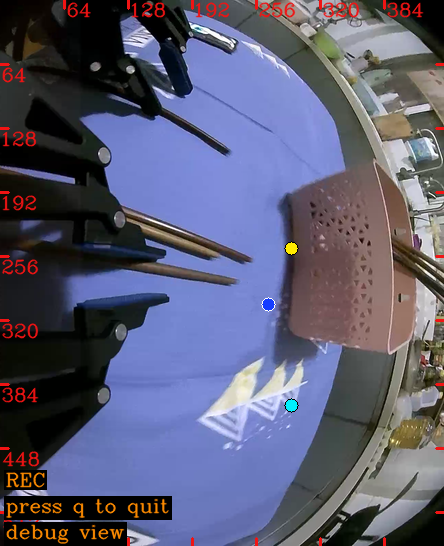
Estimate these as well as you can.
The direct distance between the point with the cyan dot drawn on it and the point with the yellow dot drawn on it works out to 18.2 centimetres.
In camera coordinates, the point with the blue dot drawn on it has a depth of 17.6 centimetres.
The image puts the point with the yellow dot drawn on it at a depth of 19.7 centimetres.
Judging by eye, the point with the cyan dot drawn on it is 19.9 centimetres from the camera.
